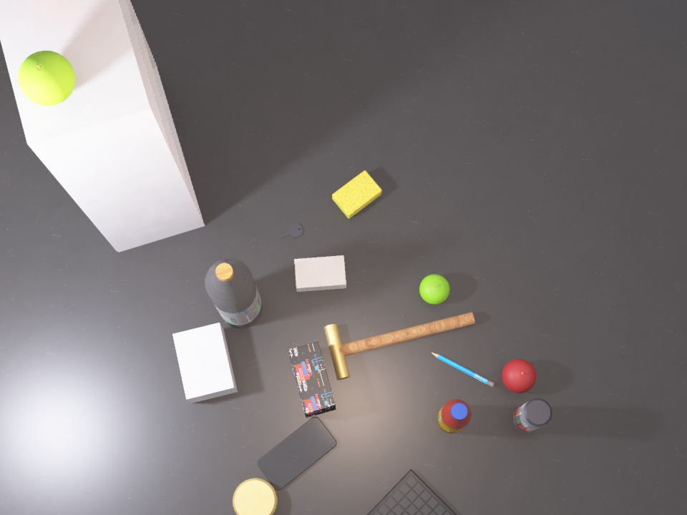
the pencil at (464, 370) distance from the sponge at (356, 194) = 0.42 meters.
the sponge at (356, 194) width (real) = 0.06 meters.
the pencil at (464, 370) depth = 2.04 meters.
